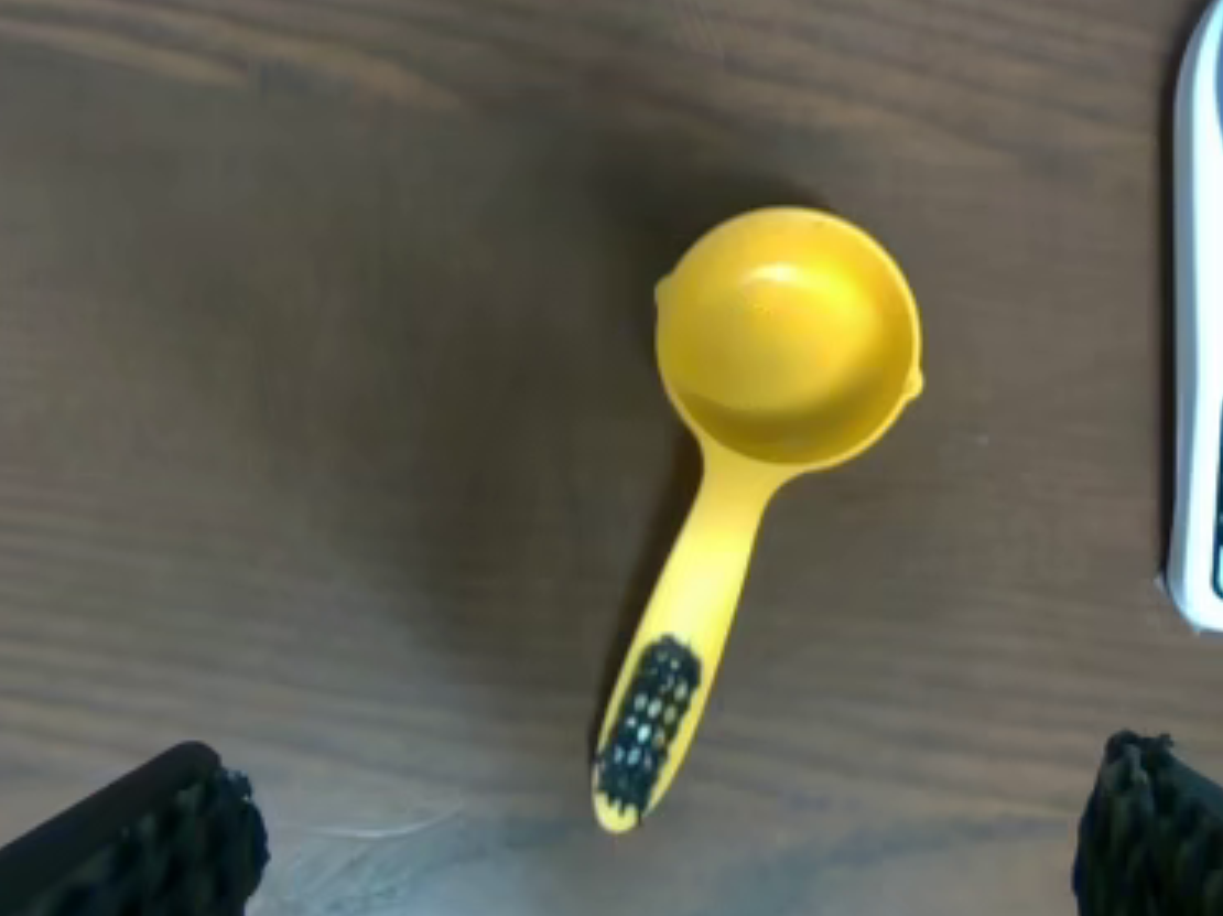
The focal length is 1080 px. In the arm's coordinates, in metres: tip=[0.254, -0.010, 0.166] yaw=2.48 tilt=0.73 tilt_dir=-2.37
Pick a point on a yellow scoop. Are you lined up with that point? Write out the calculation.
Yellow scoop: at (785, 299)
Where the gripper would land if it went straight down: (581, 757)
Gap right in the picture ≈ 0.050 m
Gap up in the picture ≈ 0.119 m
Picture right, in the arm's axes = (cos(yaw), sin(yaw)) = (cos(2.48), sin(2.48)) = (-0.789, 0.614)
Picture up, in the arm's axes = (-sin(yaw), cos(yaw)) = (-0.614, -0.789)
Move = gap right · picture right + gap up · picture up = 0.050 · (-0.789, 0.614) + 0.119 · (-0.614, -0.789) = (-0.113, -0.063) m
Target = tip + move = (0.254, -0.010) + (-0.113, -0.063) = (0.141, -0.073) m
Length of the move = √((-0.113)² + (-0.063)²) = 0.129 m
Lined up (within 0.02 m)? 0.129 ≥ 0.02, so no
